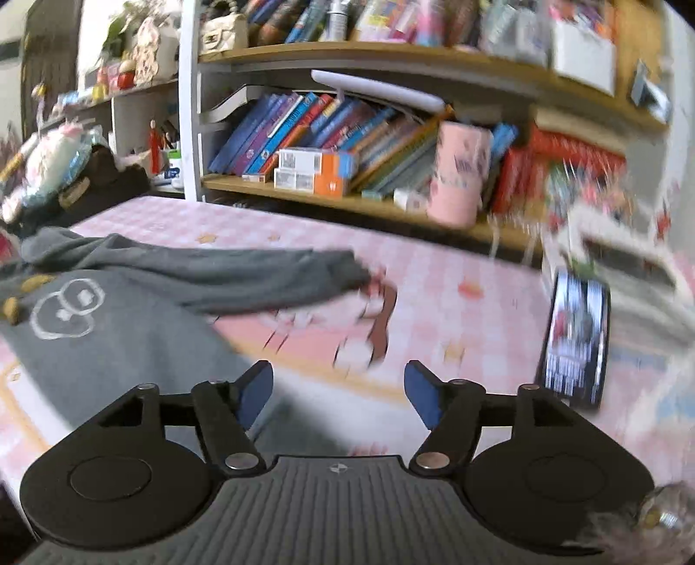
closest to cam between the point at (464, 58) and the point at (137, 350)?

The point at (137, 350)

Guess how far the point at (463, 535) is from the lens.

3.6 cm

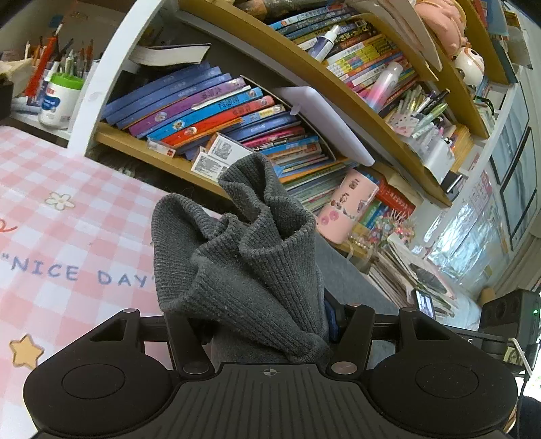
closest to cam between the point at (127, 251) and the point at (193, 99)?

The point at (127, 251)

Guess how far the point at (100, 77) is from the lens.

26.0 cm

